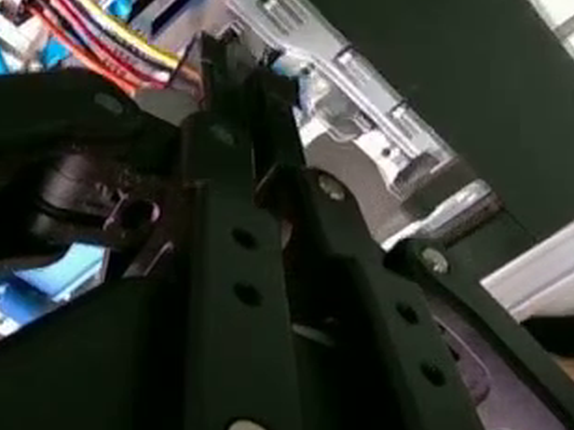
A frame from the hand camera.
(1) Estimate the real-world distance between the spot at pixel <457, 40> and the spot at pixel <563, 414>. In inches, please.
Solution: 3.6 inches
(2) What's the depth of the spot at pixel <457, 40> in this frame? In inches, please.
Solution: 6.7 inches
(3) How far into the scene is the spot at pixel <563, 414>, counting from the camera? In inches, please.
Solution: 4.1 inches
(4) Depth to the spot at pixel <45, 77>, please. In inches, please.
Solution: 4.1 inches
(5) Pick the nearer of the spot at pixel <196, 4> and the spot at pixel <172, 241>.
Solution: The spot at pixel <172, 241>
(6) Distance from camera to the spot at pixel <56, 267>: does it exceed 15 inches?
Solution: No
